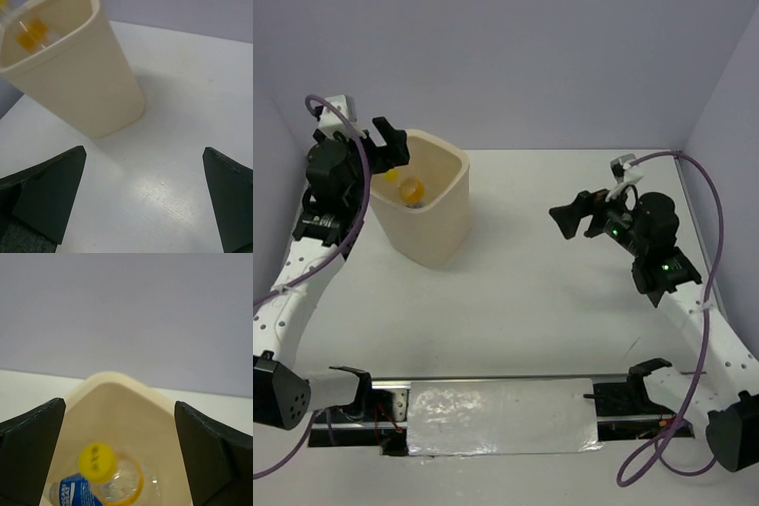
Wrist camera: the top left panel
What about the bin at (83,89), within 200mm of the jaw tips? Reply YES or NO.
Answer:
NO
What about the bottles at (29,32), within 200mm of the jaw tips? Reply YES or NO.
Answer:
NO
